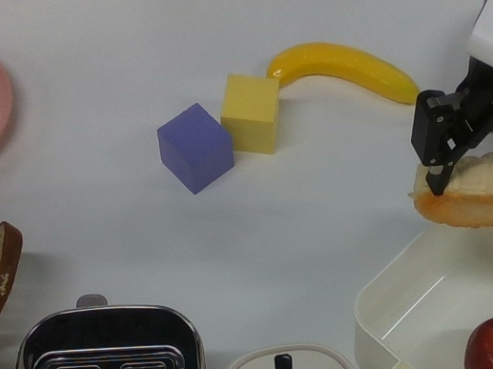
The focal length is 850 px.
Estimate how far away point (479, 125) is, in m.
0.65
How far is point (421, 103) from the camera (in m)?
0.64
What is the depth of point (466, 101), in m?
0.63
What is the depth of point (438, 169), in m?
0.69
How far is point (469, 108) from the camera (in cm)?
63.4
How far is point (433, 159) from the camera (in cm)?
66.7
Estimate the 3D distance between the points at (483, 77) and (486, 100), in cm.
2.5
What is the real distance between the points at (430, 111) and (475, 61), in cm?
4.7
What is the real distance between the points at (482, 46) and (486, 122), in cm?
11.8
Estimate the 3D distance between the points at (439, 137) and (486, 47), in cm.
12.4
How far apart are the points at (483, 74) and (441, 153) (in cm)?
8.2
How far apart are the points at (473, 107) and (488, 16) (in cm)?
11.3
